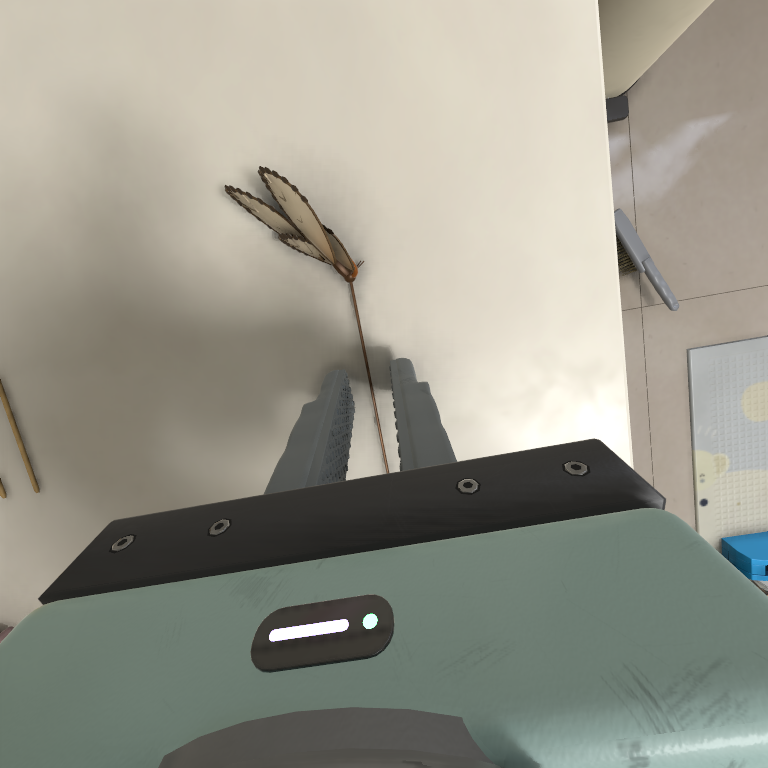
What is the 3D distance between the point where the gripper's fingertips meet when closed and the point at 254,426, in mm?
77

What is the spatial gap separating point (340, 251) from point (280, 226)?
0.115ft

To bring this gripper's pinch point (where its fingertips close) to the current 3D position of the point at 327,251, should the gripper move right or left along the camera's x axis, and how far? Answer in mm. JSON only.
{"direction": "left", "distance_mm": 21}

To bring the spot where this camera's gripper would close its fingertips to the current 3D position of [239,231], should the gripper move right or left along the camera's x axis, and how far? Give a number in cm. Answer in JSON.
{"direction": "left", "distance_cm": 7.3}

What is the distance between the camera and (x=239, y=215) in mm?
187

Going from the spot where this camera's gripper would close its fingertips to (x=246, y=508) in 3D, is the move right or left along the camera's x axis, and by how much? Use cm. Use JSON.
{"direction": "left", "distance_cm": 2.3}

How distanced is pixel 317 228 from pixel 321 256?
0.87 inches

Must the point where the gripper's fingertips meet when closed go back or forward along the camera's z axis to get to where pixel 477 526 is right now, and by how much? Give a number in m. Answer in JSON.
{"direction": "back", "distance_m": 0.128}

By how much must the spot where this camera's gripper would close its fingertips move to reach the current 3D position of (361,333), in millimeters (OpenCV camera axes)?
(-6, -28, 5)

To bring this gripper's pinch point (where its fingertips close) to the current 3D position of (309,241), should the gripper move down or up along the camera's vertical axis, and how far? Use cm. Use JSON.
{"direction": "up", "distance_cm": 7.2}

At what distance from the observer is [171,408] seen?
20.4 centimetres

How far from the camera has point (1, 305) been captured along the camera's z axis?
0.198m

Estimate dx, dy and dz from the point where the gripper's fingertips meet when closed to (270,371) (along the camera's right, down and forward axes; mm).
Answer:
(-59, -8, 14)

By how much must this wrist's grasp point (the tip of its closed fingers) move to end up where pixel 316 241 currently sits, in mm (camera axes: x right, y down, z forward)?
(-26, -70, -18)

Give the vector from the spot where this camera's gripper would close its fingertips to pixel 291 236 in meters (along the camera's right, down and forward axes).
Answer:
(-0.040, -0.075, -0.011)

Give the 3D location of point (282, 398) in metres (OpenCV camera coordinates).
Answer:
(-0.059, 0.008, 0.202)

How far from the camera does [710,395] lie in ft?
3.026

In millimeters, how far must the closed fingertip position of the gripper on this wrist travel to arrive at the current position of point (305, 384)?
42

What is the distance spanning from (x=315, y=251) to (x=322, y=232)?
2.1 cm

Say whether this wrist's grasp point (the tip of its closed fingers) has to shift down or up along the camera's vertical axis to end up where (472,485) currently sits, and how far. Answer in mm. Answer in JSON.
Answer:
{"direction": "down", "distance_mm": 19}
